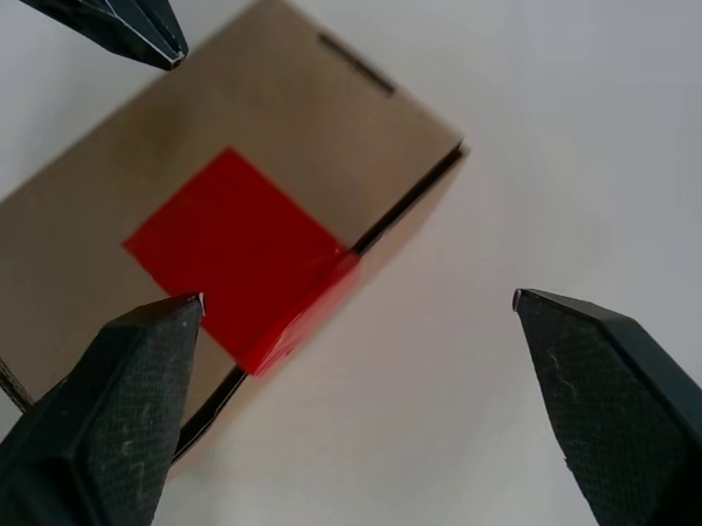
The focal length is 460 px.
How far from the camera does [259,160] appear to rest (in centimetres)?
14.5

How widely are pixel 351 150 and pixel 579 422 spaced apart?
0.330 feet

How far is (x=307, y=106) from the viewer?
151mm

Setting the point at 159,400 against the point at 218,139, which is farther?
the point at 218,139

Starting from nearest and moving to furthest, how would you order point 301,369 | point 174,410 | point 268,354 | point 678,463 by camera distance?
1. point 678,463
2. point 174,410
3. point 268,354
4. point 301,369

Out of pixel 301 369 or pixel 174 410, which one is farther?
pixel 301 369

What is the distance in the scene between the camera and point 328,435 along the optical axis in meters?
0.180

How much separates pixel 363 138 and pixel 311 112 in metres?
0.019

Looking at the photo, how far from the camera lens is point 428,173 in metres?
0.146

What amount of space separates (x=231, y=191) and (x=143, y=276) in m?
0.036

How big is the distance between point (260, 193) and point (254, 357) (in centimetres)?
4.9

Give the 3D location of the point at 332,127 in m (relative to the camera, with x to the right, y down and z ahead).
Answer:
(-0.006, -0.043, 0.149)

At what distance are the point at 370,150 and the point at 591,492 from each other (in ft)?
0.353

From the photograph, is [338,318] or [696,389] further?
[338,318]

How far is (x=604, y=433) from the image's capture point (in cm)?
7.1

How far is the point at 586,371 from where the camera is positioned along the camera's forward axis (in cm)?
7.5

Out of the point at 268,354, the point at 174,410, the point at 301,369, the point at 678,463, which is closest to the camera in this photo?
the point at 678,463

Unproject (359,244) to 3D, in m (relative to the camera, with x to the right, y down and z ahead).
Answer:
(0.003, -0.005, 0.139)

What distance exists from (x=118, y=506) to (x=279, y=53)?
0.141 metres

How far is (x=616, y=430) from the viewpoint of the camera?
6.8cm

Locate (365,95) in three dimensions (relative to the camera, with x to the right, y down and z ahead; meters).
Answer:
(0.005, -0.055, 0.153)

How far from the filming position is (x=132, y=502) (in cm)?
6.6

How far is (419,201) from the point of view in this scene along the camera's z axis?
0.491 feet
